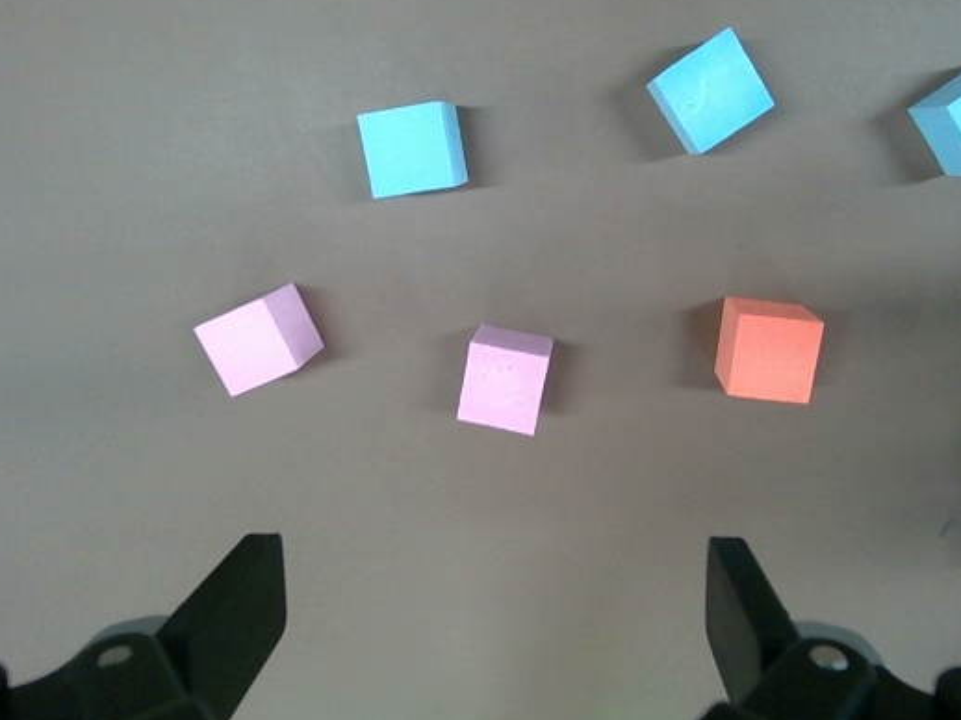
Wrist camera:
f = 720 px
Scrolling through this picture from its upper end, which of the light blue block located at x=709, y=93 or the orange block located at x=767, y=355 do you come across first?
the light blue block

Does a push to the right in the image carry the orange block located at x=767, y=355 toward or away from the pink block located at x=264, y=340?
away from

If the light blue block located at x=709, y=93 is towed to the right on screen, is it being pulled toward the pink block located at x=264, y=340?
no

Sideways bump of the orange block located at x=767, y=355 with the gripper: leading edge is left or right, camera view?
right

